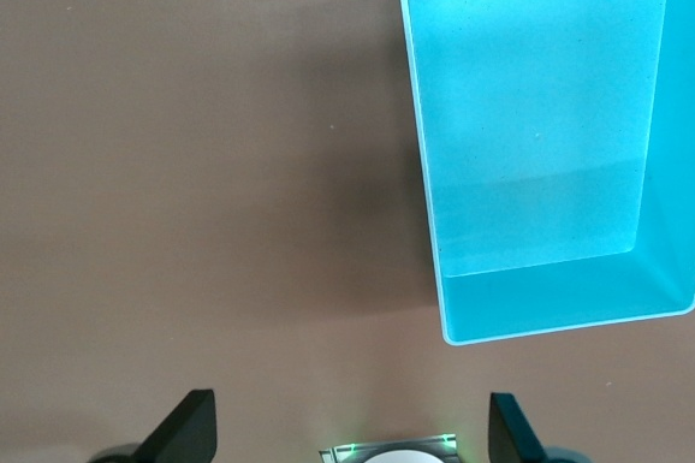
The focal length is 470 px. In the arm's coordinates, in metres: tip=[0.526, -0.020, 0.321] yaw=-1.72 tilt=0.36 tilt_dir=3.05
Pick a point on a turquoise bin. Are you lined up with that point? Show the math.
Turquoise bin: pixel (581, 71)
Where the gripper would land: (365, 145)
Offset right in the image ≈ 0.199 m
Offset up in the image ≈ 0.068 m
Image right, in the arm's axes = (cos(yaw), sin(yaw)) = (cos(-1.72), sin(-1.72)) = (-0.149, -0.989)
Image up, in the arm's axes = (-sin(yaw), cos(yaw)) = (0.989, -0.149)
Move = offset right * image right + offset up * image up = 0.199 * (-0.149, -0.989) + 0.068 * (0.989, -0.149) = (0.038, -0.207) m
Target = tip + move = (0.526, -0.020) + (0.038, -0.207) = (0.564, -0.227) m
Distance to move = sqrt(0.038^2 + (-0.207)^2) = 0.210 m
Lined up (within 0.02 m)? 0.210 >= 0.02, so no
